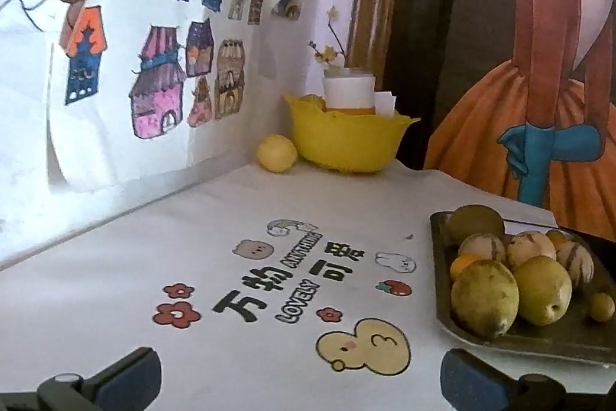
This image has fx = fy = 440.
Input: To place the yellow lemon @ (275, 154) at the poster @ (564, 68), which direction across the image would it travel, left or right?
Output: Right.
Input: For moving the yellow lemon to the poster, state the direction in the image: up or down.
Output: Up.
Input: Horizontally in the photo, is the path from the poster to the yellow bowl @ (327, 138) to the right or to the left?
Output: Left.
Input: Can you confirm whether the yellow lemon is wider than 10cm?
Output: No.
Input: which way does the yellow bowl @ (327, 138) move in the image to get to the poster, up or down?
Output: Up.
